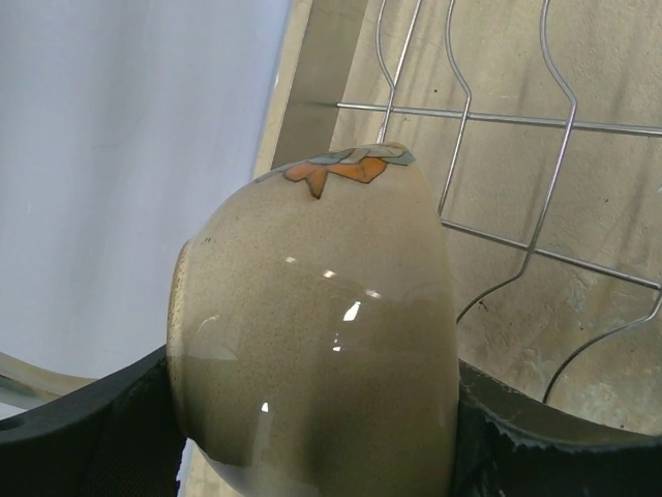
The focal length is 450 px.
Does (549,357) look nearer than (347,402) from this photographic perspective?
No

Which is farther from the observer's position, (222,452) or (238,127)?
(238,127)

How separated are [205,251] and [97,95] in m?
0.269

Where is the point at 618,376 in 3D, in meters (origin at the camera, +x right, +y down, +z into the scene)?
(0.105, 0.047, 0.160)

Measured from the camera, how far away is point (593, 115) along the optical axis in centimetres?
17.5

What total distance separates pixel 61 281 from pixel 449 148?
0.279m

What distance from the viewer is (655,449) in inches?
1.47

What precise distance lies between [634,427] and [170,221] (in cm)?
31.8

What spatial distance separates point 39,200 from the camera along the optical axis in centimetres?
29.7

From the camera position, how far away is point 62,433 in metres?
0.064

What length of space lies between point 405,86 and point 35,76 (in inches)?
9.10

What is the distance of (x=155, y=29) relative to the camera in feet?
1.025

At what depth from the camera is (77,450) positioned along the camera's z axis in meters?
0.065

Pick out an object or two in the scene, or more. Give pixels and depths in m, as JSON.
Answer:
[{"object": "glossy beige bowl", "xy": [317, 312], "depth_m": 0.080}]

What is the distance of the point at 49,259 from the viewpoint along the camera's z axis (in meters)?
0.308

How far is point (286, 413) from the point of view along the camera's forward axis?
0.082 metres

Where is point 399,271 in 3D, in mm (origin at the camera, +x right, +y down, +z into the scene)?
(13, 4, 83)

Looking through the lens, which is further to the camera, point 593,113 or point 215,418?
point 593,113
